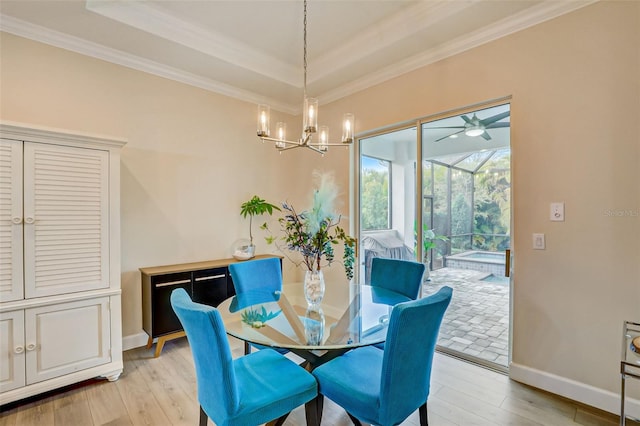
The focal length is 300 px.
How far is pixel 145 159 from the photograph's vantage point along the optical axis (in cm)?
309

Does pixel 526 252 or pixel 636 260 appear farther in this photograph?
pixel 526 252

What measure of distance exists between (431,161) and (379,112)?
0.80 m

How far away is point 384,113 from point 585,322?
2.48 metres

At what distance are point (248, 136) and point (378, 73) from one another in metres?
1.76

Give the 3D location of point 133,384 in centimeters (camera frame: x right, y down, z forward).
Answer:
(-146, 134, 236)

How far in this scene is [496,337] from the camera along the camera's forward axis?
9.48 ft

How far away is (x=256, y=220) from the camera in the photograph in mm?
3969

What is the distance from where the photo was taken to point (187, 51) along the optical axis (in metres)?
2.90

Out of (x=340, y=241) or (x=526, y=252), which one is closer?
(x=526, y=252)

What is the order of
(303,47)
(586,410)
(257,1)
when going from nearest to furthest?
(586,410) < (257,1) < (303,47)

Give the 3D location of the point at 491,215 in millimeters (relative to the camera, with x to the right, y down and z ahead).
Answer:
(1527, 22, 2682)

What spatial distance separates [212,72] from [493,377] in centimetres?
396

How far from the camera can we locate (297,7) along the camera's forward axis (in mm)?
2549

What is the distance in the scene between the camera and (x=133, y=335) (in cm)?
300

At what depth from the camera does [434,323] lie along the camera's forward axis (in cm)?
141

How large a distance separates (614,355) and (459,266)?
121 centimetres

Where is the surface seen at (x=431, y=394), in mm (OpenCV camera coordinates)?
(813, 1324, 2197)

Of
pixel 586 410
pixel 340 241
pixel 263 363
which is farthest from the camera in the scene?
pixel 340 241

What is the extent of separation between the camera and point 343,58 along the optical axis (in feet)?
10.4

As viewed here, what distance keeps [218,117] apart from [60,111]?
4.81 feet

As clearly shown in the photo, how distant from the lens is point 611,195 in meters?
2.00

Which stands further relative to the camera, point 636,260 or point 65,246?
point 65,246
